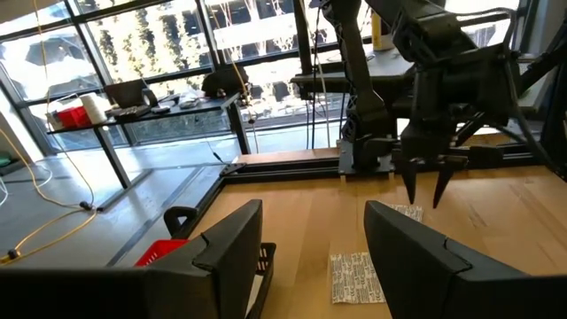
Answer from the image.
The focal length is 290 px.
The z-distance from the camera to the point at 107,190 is 2.83 metres.
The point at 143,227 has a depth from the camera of 2.14 metres.
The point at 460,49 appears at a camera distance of 0.38 metres.
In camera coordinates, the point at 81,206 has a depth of 2.60 metres.
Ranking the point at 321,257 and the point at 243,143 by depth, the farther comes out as the point at 243,143.
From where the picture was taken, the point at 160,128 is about 3.58 metres away.
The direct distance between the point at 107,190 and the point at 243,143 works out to 1.60 metres.
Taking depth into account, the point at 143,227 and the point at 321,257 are 2.05 metres apart.
